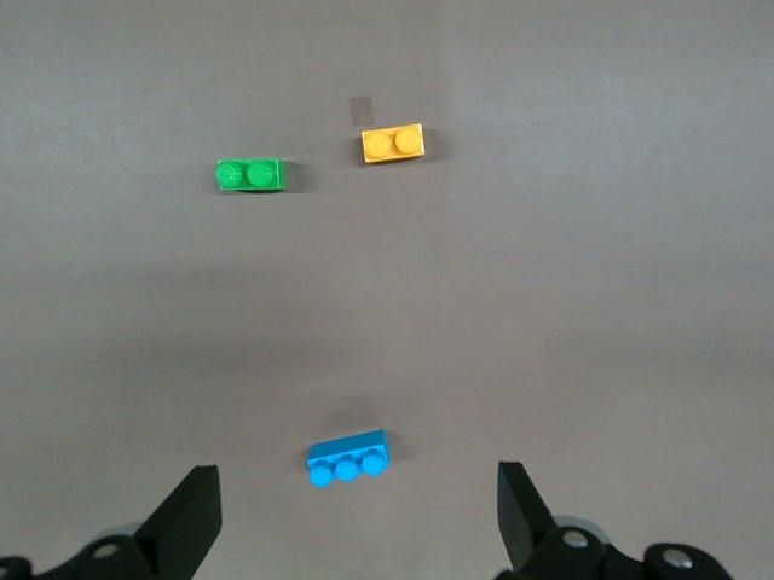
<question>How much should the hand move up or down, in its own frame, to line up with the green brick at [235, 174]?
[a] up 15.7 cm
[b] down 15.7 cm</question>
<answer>a</answer>
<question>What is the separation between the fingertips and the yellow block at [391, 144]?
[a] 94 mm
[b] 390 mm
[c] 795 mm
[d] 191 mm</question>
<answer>b</answer>
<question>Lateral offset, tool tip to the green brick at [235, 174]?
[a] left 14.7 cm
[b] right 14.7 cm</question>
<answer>a</answer>
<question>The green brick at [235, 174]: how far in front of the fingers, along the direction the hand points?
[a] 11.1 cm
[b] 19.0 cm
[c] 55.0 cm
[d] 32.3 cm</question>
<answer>d</answer>
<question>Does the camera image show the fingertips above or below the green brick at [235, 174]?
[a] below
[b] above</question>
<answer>a</answer>
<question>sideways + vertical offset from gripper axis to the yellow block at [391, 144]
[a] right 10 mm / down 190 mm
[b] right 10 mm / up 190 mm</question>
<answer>b</answer>
